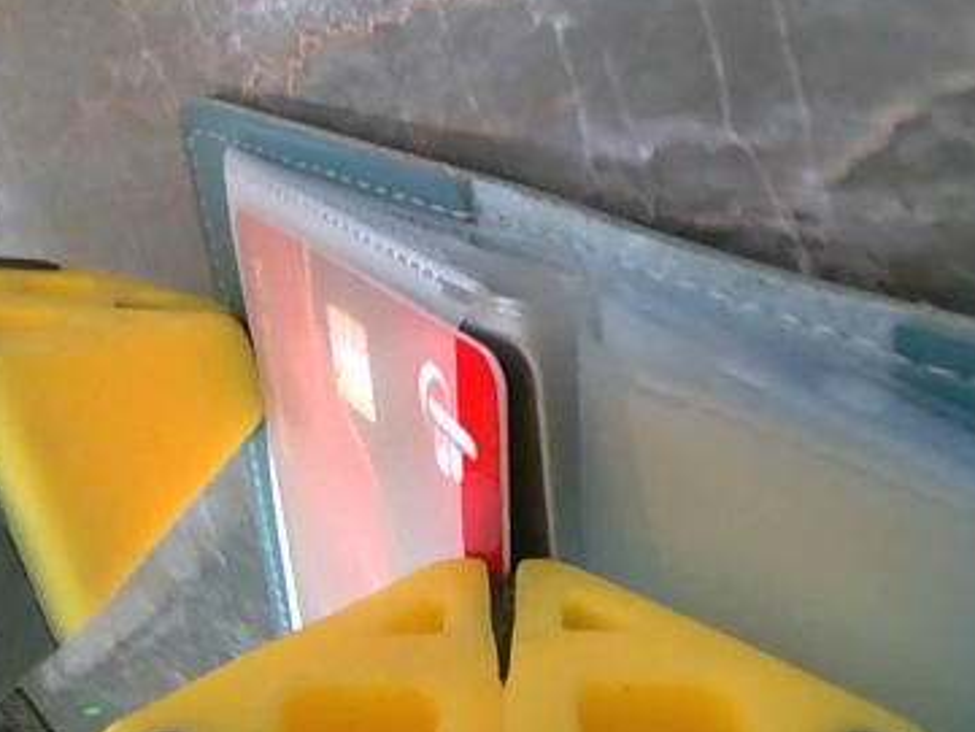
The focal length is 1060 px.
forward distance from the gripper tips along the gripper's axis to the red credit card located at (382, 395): 0.9 inches
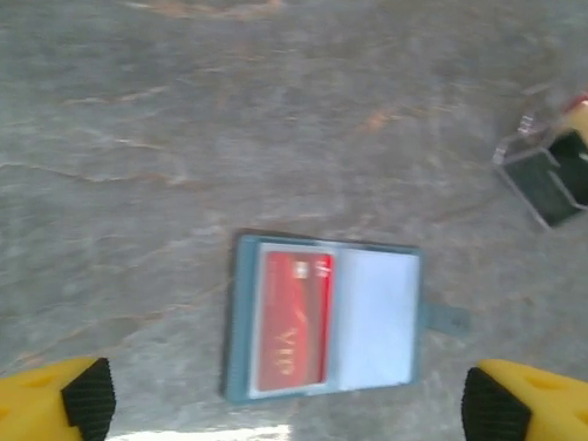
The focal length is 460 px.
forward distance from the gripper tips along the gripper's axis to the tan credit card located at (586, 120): 12.5 inches
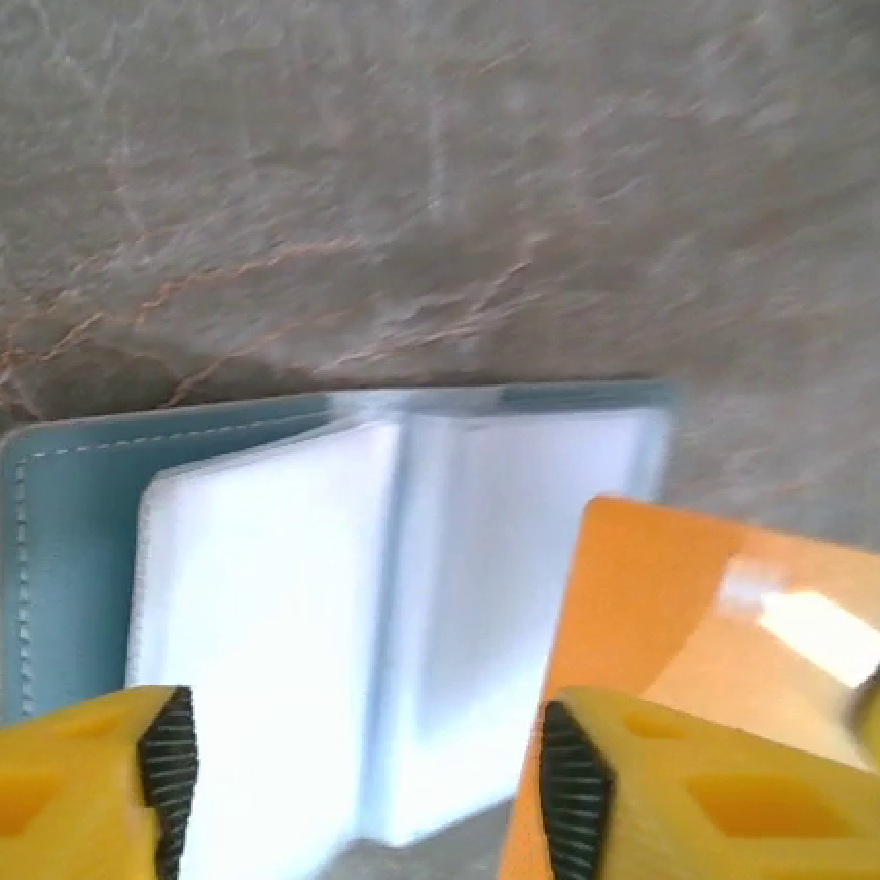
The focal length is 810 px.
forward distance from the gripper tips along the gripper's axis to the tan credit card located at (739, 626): 1.1 inches
